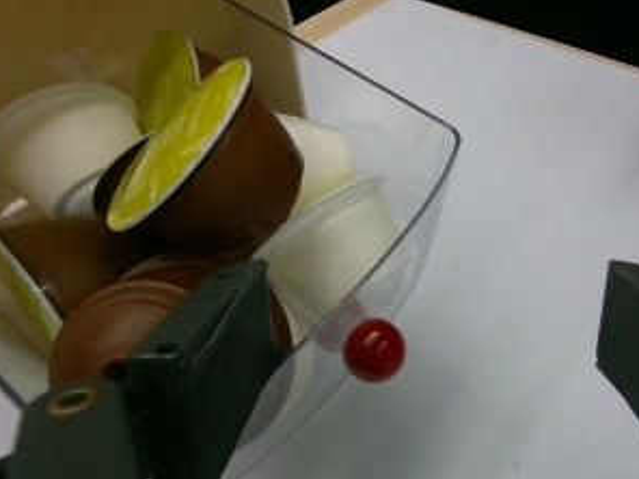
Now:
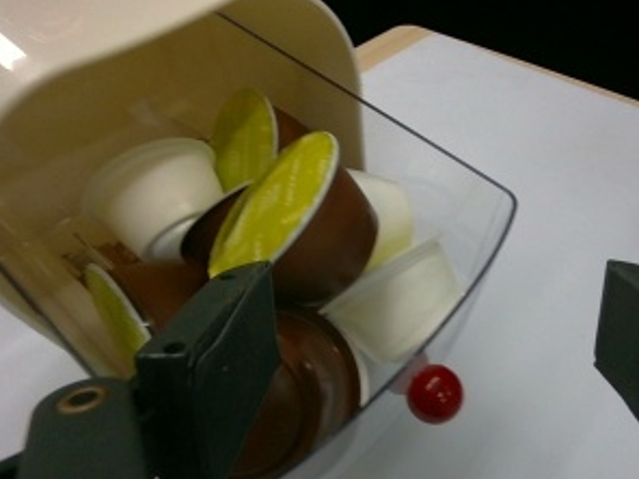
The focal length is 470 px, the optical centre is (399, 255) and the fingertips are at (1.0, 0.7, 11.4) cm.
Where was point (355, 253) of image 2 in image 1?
[275, 193]
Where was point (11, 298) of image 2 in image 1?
out of view
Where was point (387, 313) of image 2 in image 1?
[320, 265]
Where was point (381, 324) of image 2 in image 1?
[314, 277]
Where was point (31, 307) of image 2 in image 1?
out of view
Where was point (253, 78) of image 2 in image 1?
[181, 22]
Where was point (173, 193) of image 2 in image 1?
[86, 144]
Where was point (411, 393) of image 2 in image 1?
[347, 350]
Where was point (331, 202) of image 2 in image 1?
[238, 133]
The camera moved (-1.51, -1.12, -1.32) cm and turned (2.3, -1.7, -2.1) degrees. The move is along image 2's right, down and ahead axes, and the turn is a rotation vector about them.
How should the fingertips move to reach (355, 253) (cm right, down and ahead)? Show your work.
In image 1: (275, 193)
Lens distortion: small
With the camera's turn undone = (275, 193) rotated by (-2.3, 1.7, 2.1) degrees = (292, 208)
Disparity in x = 292 - 355 = -63 px
Pixels from centre = 292 - 399 = -107 px
Depth = (focal length × move right - pixels from centre × move ahead) / disparity = (470 × (-1.51) - (-107) × (-1.32)) / (-63) = (-709.7 - 141.24) / (-63) = -850.94 / (-63) = 13.5 cm
Right of the camera = (x - centre x) × depth / focal length = (355 - 399) × 13.5 / 470 = -1.3 cm
Down from the camera = (y - centre y) × depth / focal length = (253 - 255) × 13.5 / 470 = -0.1 cm
Offset = (right, down, depth) - fingertips = (-1.3, -0.1, 13.5) - (1.0, 0.7, 11.4) = (-2.3, -0.8, 2.1) cm
If I closed now, would that point be between the fingertips? no
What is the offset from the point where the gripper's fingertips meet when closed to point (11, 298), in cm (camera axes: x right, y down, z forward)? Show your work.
In image 1: out of view, so can't triangulate
Depth by eye ≈ 11.6 cm
Right of the camera = (x - centre x) × depth / focal length = (11 - 399) × 11.6 / 470 = -9.6 cm
Down from the camera = (y - centre y) × depth / focal length = (298 - 255) × 11.6 / 470 = 1.1 cm
Offset = (right, down, depth) - fingertips = (-9.6, 1.1, 11.6) - (1.0, 0.7, 11.4) = (-10.6, 0.4, 0.2) cm
If I closed now, would that point be between the fingertips? no
